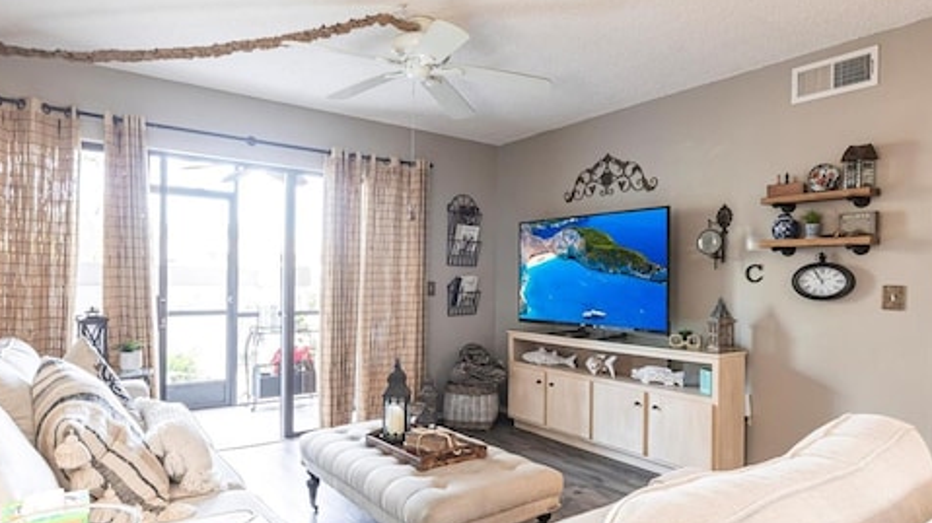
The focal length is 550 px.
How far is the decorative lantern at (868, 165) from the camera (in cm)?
291.0
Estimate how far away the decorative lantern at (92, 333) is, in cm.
327.7
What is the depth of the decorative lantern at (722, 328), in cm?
346.7
